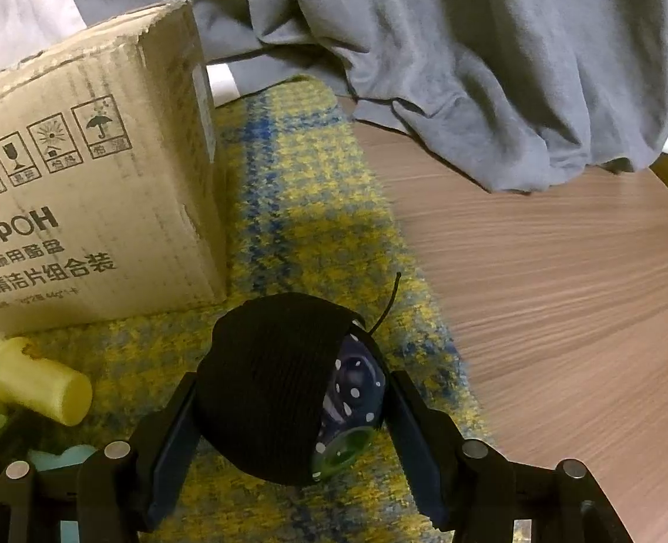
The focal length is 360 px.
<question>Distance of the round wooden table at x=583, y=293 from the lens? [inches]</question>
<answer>8.2 inches.</answer>
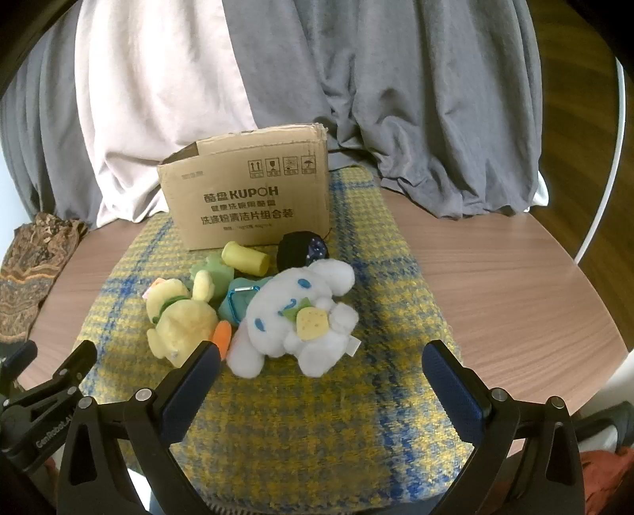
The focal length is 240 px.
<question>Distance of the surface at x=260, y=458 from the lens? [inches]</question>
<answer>5.8 inches.</answer>
